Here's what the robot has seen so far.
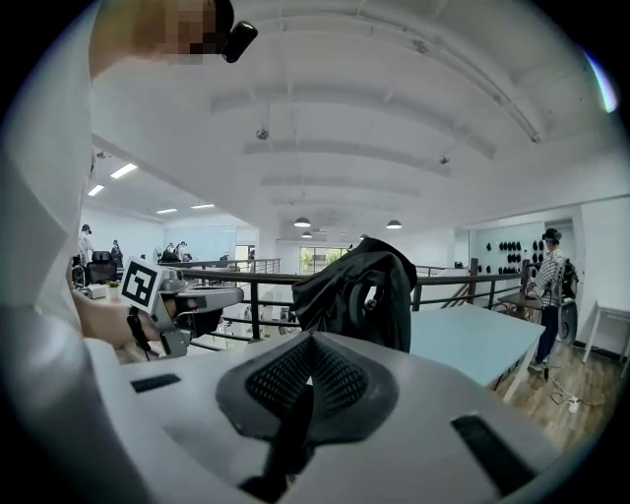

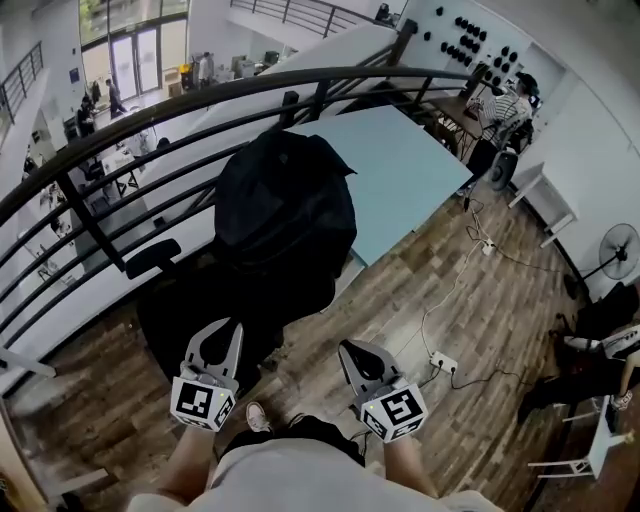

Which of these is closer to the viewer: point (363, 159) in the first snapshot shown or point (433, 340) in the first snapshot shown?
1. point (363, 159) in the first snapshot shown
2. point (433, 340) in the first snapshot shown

2. point (433, 340) in the first snapshot shown

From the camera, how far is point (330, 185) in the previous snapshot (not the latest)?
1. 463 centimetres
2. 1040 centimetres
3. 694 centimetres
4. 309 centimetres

1. 463 centimetres

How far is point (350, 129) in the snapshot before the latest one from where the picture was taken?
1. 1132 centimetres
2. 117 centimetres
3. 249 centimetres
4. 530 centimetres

3. 249 centimetres

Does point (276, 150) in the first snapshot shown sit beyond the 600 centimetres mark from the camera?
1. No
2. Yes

1. No

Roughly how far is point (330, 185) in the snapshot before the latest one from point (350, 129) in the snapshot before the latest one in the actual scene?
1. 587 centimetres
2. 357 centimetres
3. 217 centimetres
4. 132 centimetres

3. 217 centimetres

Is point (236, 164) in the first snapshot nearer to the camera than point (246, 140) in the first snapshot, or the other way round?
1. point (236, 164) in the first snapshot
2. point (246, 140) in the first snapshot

2. point (246, 140) in the first snapshot

